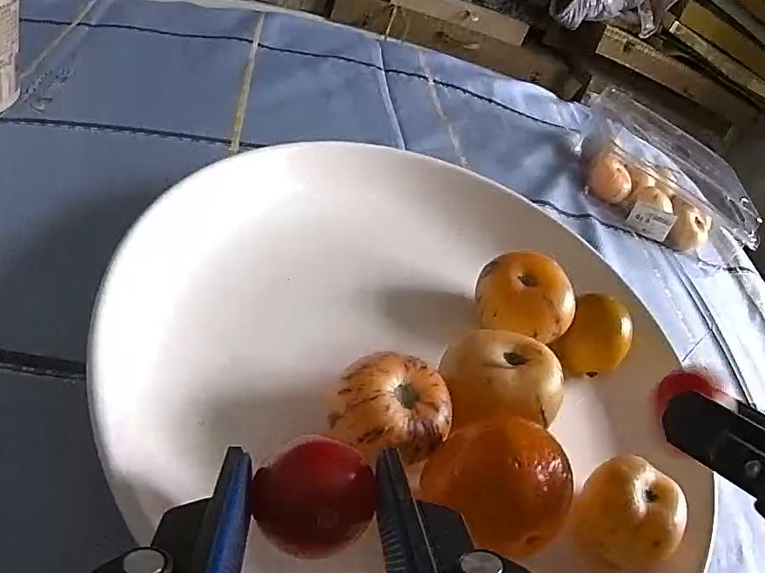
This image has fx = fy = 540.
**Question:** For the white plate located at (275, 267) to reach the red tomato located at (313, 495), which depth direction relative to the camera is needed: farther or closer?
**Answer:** closer

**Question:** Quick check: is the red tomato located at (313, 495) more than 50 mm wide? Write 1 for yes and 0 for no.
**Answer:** 0

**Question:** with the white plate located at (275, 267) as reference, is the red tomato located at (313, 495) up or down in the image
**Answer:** down

